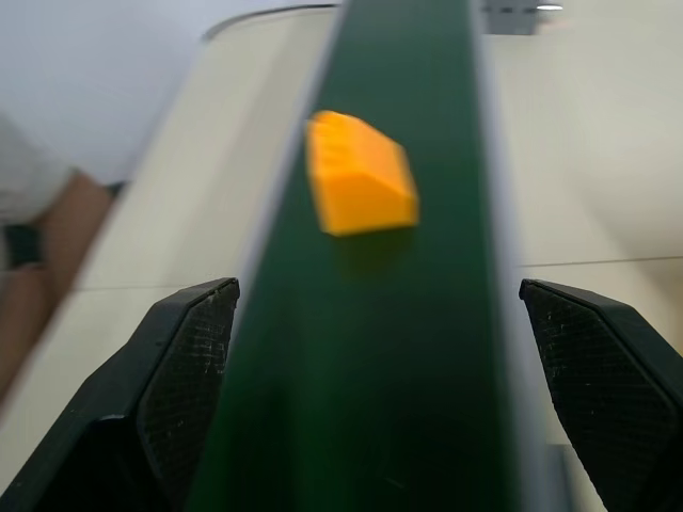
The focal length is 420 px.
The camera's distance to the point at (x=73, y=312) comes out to 24.8 centimeters.
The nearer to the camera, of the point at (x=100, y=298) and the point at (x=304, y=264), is the point at (x=304, y=264).
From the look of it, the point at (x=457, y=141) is 17.6 centimeters from the camera.
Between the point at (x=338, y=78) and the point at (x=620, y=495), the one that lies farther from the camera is the point at (x=338, y=78).
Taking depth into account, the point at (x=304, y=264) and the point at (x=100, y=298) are 17.3 centimeters apart.
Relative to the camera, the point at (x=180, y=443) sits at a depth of 6.6 centimeters.
